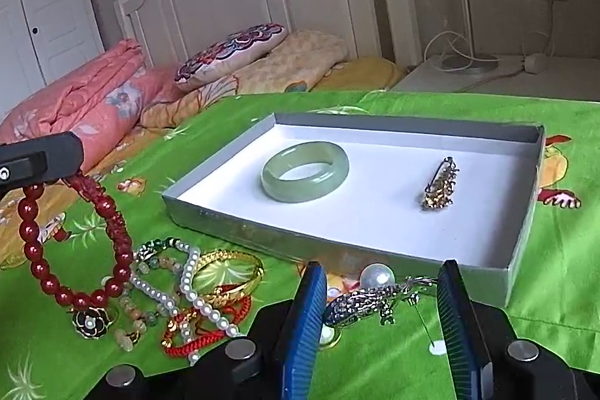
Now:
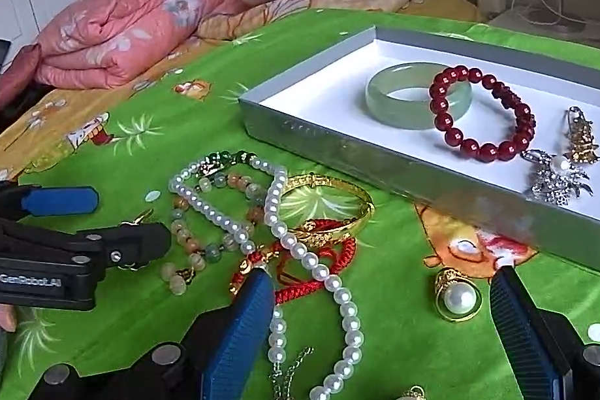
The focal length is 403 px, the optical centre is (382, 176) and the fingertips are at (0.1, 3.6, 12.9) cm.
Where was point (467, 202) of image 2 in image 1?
[336, 258]
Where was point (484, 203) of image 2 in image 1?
[349, 258]
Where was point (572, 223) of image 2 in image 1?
[417, 264]
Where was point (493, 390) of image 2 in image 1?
[349, 398]
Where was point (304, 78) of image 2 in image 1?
[216, 169]
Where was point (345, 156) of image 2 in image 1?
[245, 234]
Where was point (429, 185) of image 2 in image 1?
[307, 250]
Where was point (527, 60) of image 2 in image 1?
[400, 124]
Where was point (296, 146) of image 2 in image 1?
[210, 229]
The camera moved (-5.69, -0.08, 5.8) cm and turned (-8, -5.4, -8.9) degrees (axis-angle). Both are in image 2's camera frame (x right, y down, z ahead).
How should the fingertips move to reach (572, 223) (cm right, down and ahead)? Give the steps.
Match in image 1: (417, 264)
Lens distortion: too large to triangulate
Depth by eye ≈ 16.3 cm
Right of the camera ≈ 8.4 cm
Down from the camera ≈ 2.1 cm
Offset = (right, down, depth) - fingertips = (8.4, 2.1, 16.3) - (0.1, 3.6, 12.9) = (8.3, -1.5, 3.4) cm
Between the fingers? no
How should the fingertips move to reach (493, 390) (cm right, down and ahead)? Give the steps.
Match in image 1: (349, 398)
Lens distortion: too large to triangulate
Depth by eye ≈ 13.5 cm
Right of the camera ≈ 4.2 cm
Down from the camera ≈ 8.2 cm
Offset = (right, down, depth) - fingertips = (4.2, 8.2, 13.5) - (0.1, 3.6, 12.9) = (4.1, 4.6, 0.6) cm
Between the fingers? no
